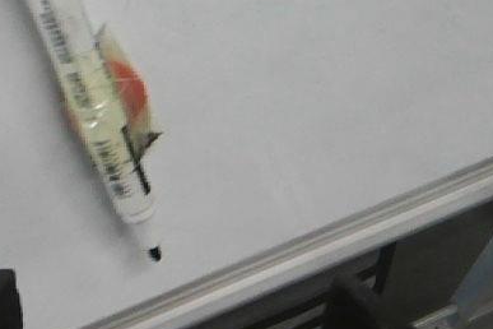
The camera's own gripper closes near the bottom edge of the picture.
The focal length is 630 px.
Seen from the wrist camera, the whiteboard seen at (338, 23) is offset from the fingertips by 2.6 inches right.
Aiming the end effector at the whiteboard seen at (338, 23) requires, in the camera image, a move up.
